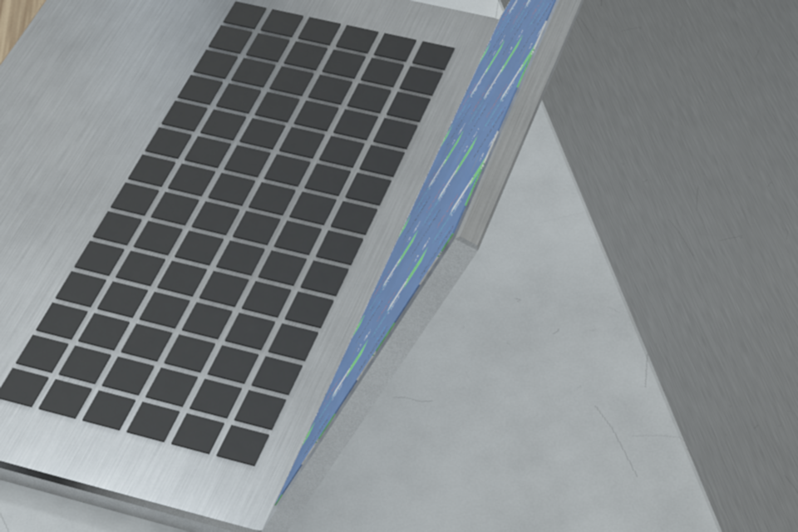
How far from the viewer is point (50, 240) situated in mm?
887

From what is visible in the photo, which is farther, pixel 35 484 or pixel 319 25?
pixel 319 25

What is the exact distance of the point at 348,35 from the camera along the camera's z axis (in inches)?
38.62

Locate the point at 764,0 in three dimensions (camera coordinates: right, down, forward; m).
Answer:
(0.408, -0.297, 2.308)

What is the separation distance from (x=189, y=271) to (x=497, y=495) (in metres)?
0.167

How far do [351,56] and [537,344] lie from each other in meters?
0.187

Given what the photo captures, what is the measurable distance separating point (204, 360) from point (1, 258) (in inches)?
4.24

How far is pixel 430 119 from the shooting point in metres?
0.941

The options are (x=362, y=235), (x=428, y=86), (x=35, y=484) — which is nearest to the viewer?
(x=35, y=484)

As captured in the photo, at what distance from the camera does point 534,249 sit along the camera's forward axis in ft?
2.963

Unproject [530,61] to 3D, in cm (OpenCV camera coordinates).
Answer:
(4.4, -6.9, 69.4)

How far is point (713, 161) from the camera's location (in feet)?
6.975

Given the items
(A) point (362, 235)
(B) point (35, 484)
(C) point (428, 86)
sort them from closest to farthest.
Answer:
(B) point (35, 484)
(A) point (362, 235)
(C) point (428, 86)

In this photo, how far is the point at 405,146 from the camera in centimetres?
92.7

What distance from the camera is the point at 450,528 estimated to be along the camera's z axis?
799 mm

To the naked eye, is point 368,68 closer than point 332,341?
No

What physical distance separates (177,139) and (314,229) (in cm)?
8.5

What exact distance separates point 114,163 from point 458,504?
0.769ft

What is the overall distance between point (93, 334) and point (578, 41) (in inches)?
57.96

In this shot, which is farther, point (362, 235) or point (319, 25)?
point (319, 25)

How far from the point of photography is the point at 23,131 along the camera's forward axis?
0.935 m

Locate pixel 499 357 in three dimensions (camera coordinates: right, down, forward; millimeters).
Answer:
(42, 38, 860)

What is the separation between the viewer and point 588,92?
2.200 meters
